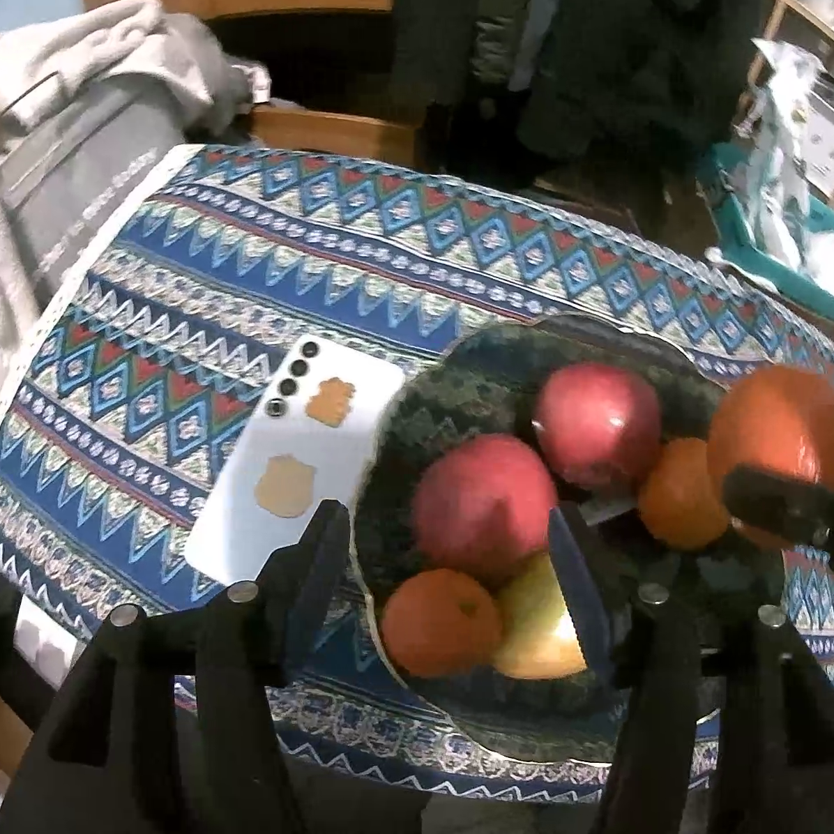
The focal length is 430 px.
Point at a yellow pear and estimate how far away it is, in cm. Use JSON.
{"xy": [539, 646], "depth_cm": 14.5}
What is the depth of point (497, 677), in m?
0.180
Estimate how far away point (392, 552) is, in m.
0.208
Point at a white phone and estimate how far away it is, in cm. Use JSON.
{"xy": [302, 451], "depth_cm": 22.3}
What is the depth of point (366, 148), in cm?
63.4
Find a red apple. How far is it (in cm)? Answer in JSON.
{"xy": [484, 501], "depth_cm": 16.6}
